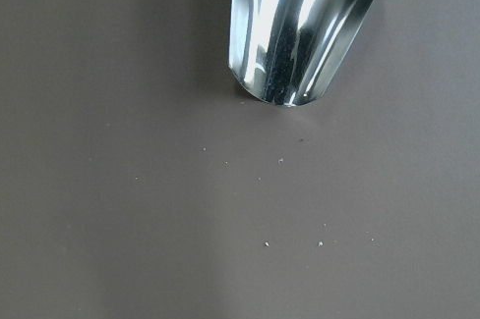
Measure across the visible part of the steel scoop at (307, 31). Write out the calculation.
Physical size ≈ 8.6 cm
Edge pixels: (229, 31), (358, 31)
Size in pixels = 358 - 229 = 129 px
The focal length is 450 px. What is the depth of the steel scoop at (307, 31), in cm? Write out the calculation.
Depth = focal length · physical size / size in pixels = 450 · 8.6 / 129 = 30.0 cm
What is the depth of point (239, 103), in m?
0.327
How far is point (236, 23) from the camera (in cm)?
29.9
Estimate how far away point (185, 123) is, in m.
0.328
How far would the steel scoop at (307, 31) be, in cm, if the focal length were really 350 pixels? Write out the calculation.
Depth = focal length · physical size / size in pixels = 350 · 8.6 / 129 = 23.3 cm
